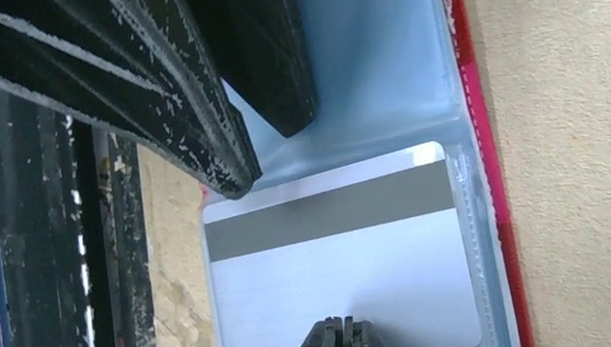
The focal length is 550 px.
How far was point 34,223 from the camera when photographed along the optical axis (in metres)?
0.255

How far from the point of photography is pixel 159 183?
8.56 inches

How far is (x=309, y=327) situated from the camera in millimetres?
163

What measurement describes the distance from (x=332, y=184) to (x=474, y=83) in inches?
1.90

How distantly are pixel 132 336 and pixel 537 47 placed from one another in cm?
19.0

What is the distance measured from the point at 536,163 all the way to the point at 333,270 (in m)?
0.063

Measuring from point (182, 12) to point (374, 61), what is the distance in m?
0.058

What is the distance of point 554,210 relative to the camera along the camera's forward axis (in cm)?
13.9

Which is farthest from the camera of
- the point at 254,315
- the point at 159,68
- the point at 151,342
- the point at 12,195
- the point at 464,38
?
the point at 12,195

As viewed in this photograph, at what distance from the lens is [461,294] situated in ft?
0.458

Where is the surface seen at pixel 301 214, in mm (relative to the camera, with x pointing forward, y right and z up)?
(164, -1, -12)

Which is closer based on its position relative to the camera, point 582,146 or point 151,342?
point 582,146

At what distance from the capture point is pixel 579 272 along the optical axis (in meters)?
0.136

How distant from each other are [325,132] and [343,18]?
0.033m

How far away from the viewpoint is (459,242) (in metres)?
0.140

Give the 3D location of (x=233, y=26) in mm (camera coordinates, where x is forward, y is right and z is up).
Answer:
(149, -18, 38)

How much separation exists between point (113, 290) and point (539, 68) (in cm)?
18.9

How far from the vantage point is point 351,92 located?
16.0 centimetres

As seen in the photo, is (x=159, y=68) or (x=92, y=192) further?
(x=92, y=192)

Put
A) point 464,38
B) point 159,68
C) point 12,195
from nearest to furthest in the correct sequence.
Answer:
point 159,68 < point 464,38 < point 12,195

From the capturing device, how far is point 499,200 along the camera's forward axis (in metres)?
0.146

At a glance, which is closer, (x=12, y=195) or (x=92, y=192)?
(x=92, y=192)

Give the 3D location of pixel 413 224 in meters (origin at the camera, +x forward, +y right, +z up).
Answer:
(0.146, 0.029, -0.014)
